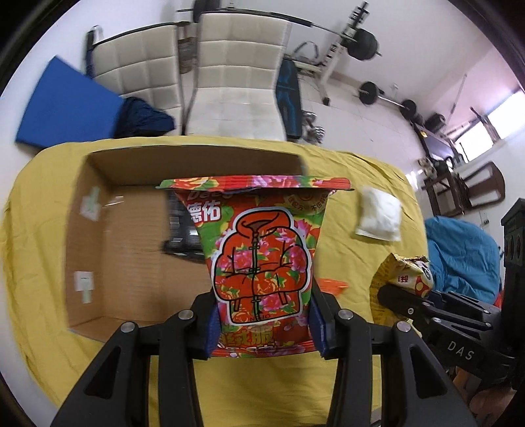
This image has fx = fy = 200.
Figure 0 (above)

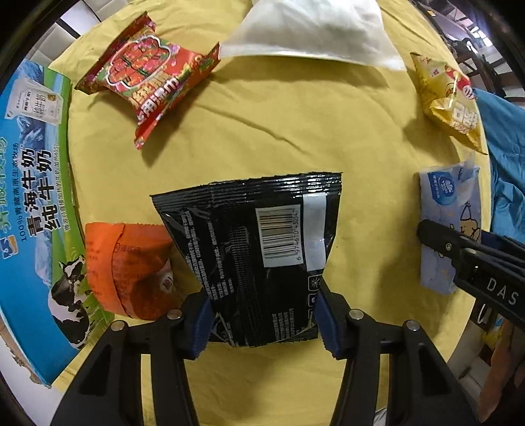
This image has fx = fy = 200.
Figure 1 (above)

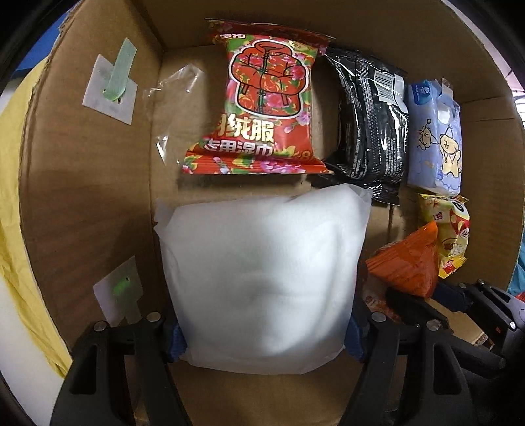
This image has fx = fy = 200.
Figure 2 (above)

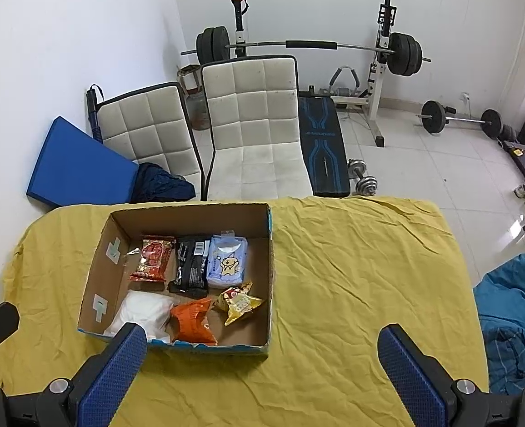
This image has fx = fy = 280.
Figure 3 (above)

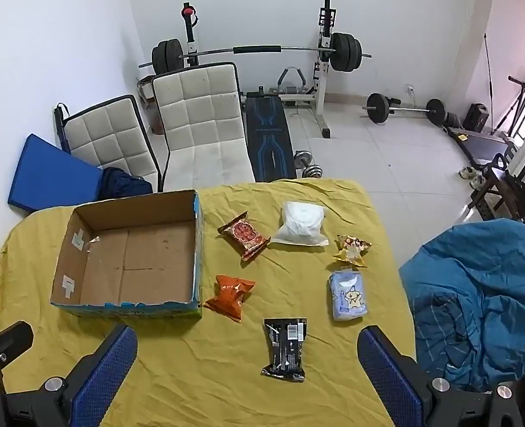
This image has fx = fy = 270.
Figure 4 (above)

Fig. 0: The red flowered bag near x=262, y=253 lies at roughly 9cm from the camera.
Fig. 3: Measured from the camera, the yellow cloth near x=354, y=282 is 49cm away.
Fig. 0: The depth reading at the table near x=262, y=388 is 26cm.
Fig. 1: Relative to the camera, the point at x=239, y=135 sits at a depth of 11cm.
